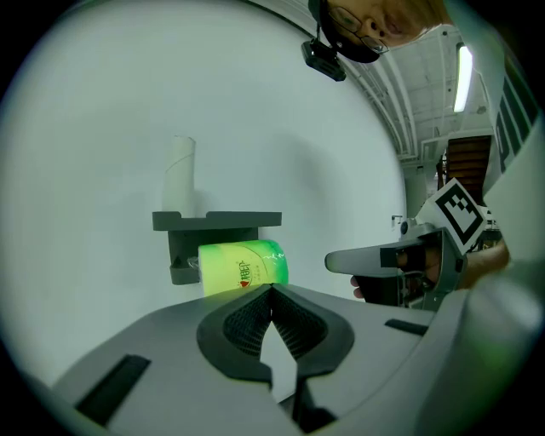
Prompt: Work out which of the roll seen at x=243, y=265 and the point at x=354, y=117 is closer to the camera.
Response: roll seen at x=243, y=265

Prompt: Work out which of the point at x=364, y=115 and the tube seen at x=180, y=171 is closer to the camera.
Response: tube seen at x=180, y=171

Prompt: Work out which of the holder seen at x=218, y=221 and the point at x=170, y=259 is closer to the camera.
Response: holder seen at x=218, y=221

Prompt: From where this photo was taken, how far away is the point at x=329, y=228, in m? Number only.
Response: 0.397

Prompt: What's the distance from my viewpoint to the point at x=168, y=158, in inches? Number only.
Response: 4.6

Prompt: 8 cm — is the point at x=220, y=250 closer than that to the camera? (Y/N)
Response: N

